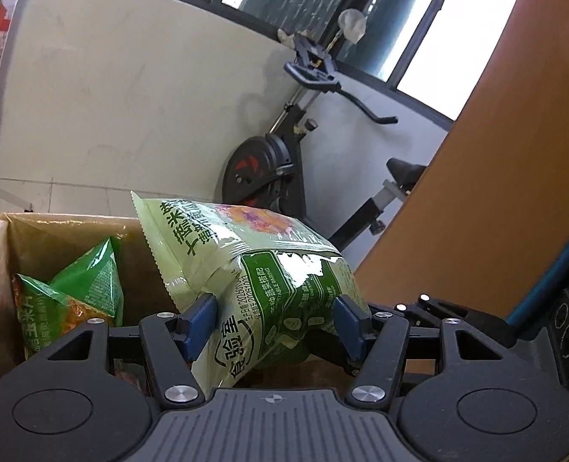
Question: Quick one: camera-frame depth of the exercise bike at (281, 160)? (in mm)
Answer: 1252 mm.

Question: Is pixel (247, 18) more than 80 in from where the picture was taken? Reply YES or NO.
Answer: NO.

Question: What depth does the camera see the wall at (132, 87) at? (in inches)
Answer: 43.9 in.

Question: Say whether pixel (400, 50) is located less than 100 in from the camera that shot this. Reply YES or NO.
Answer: YES.

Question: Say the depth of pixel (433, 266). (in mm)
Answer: 516 mm.

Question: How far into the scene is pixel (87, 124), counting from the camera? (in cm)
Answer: 107.8 cm.

